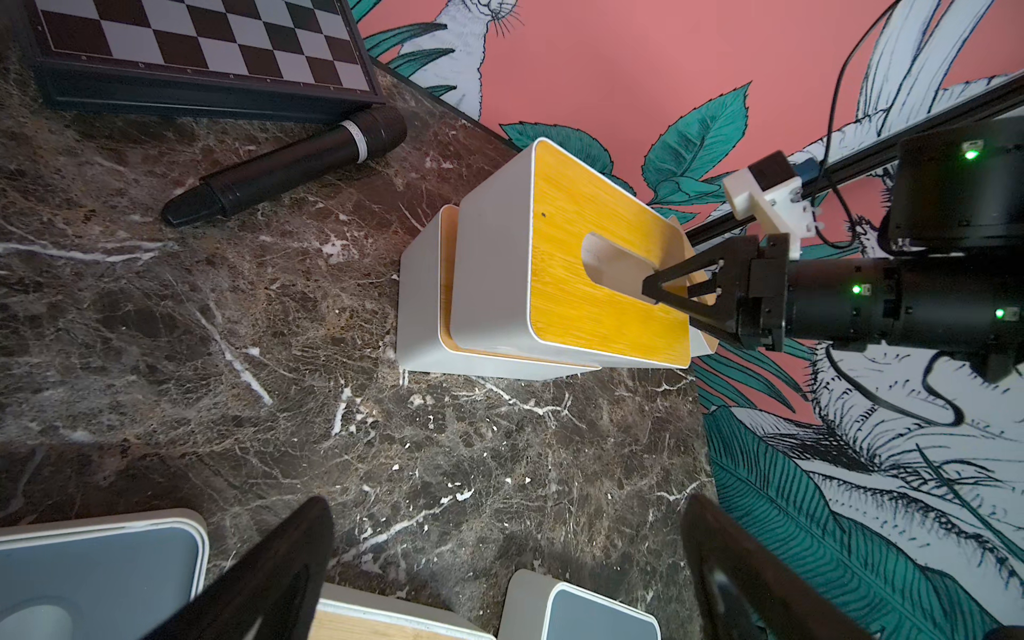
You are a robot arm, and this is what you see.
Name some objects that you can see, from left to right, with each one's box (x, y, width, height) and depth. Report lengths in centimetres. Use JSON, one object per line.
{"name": "chessboard box", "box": [0, 0, 385, 124], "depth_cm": 29.3}
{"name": "black microphone", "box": [161, 106, 246, 121], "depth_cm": 36.4}
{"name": "white box", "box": [309, 583, 186, 57], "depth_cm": 23.0}
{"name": "white box", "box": [396, 205, 203, 175], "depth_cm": 30.6}
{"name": "white box", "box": [451, 138, 262, 229], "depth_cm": 22.6}
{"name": "white box", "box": [498, 570, 163, 70], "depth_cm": 32.7}

